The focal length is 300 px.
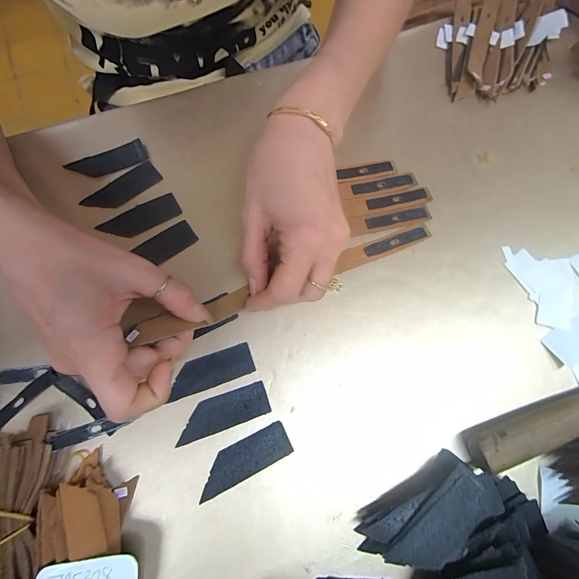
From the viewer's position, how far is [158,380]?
0.561ft

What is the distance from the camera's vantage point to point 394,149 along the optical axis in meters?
0.273

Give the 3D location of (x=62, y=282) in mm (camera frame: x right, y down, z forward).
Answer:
(-117, -3, 155)

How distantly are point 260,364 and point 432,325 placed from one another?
0.446 ft

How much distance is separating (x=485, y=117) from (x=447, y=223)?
0.416 ft

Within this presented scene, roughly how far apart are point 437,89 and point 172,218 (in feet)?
0.948

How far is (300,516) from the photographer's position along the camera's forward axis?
0.637 feet

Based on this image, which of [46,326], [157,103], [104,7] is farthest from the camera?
[157,103]

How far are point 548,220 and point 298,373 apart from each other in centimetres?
25.5

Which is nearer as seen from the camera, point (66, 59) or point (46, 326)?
point (46, 326)

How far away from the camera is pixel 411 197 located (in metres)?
0.263

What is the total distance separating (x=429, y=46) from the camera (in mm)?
318

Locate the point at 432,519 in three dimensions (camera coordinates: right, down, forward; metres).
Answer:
(0.085, 0.136, 0.178)

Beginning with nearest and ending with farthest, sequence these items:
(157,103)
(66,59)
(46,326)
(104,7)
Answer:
(46,326) → (104,7) → (157,103) → (66,59)

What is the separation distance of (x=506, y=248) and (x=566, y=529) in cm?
20.0

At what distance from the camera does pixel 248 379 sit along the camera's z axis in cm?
21.7

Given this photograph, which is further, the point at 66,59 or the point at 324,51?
the point at 66,59

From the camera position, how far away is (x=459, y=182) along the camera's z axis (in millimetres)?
270

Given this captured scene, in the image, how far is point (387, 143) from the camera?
276 millimetres

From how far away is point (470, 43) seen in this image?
0.302 metres

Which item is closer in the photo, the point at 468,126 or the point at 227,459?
the point at 227,459

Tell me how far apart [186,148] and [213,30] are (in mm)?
106

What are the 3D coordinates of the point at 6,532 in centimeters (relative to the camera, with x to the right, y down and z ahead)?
(-15.5, 13.3, 16.5)
